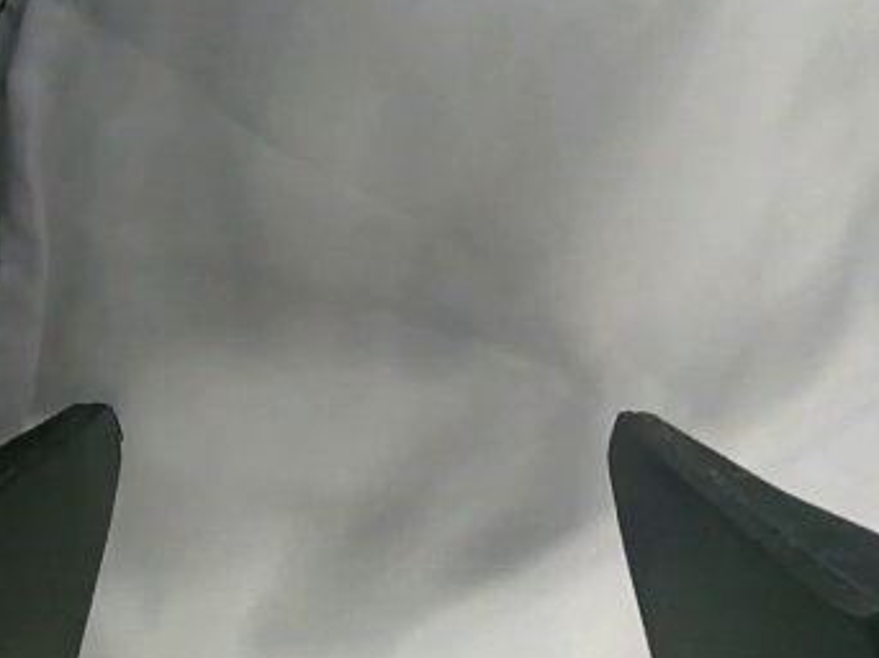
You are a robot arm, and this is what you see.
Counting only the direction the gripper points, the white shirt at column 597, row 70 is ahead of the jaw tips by 31 mm.
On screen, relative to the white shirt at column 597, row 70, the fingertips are lower.
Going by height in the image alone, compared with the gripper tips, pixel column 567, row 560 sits lower.
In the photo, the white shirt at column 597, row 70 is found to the right of the gripper.
